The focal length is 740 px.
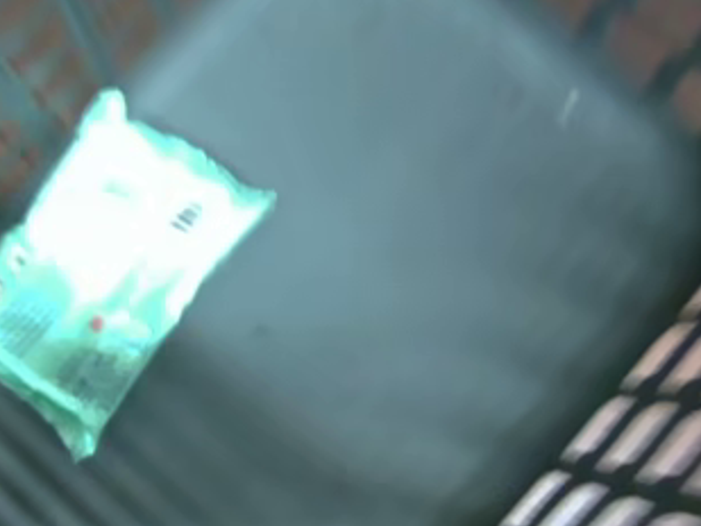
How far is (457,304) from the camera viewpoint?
315mm

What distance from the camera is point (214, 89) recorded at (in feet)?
1.040

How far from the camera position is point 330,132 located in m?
0.321

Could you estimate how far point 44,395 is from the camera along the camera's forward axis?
259 millimetres

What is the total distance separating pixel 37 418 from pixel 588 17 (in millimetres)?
273

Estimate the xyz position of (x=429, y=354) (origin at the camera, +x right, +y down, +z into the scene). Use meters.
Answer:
(0.031, 0.038, 0.310)

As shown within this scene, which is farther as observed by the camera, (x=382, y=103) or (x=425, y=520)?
(x=382, y=103)

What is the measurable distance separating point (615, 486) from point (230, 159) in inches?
7.38

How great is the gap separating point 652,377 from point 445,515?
91mm

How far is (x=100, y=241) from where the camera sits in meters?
0.278

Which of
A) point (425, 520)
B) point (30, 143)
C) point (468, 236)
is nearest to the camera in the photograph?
point (30, 143)

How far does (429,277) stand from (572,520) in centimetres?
10.8

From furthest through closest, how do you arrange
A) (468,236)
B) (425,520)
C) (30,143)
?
1. (468,236)
2. (425,520)
3. (30,143)

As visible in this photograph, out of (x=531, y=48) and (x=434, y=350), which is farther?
(x=531, y=48)

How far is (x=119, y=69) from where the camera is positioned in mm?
292

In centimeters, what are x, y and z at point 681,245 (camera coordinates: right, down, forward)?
(13.0, -0.6, 32.6)

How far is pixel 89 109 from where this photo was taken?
29.2cm

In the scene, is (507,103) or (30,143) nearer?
(30,143)

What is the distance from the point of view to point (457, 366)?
1.018 ft

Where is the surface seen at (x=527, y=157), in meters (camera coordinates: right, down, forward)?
(0.071, -0.043, 0.330)

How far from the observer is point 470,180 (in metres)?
0.326

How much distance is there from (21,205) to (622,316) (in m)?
0.246

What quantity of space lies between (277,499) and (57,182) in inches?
6.14
